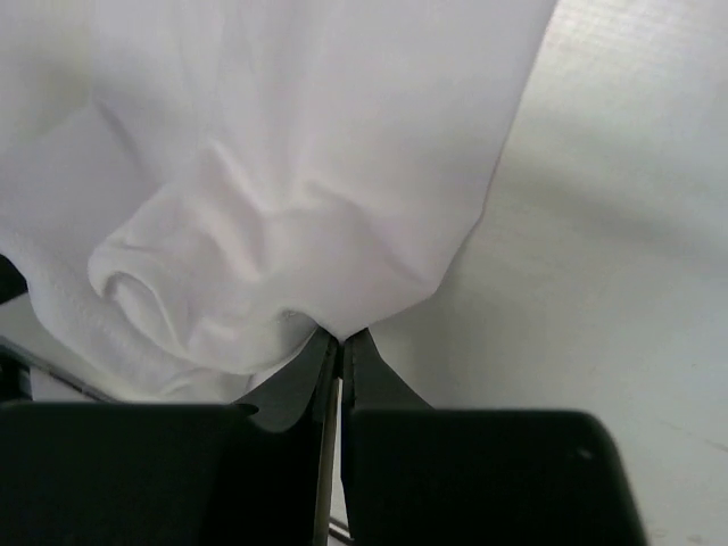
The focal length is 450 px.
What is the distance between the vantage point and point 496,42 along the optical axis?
158 mm

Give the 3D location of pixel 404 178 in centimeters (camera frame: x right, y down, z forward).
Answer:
(1.7, -4.2, 18.5)

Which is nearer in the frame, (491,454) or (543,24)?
(491,454)

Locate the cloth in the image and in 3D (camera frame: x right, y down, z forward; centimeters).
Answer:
(284,192), at (-3.4, -3.8, 19.3)

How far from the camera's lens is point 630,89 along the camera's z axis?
0.15 metres

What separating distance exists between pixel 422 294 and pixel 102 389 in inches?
9.48

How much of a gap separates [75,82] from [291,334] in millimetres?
185

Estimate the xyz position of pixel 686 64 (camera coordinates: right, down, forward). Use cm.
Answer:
(10.4, -7.0, 14.3)

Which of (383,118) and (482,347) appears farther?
(482,347)

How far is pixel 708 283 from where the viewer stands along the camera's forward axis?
0.16 meters

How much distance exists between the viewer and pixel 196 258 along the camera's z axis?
16.3cm

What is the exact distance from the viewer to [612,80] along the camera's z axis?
15.1cm

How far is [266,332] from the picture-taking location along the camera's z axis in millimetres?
149

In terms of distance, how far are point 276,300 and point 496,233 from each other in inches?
3.62

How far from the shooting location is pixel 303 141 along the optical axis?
0.19m

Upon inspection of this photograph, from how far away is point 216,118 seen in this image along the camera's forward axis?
0.20 metres

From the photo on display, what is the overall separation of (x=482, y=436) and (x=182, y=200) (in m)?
0.17

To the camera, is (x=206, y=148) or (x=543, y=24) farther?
(x=206, y=148)
